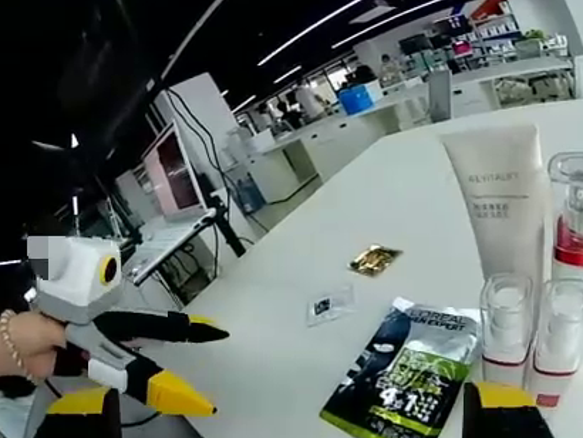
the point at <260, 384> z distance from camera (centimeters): 30.5
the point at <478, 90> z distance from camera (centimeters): 178.8
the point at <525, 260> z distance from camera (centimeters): 13.6
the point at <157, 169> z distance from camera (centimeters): 81.9
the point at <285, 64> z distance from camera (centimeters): 516.8
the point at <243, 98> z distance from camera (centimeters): 541.3
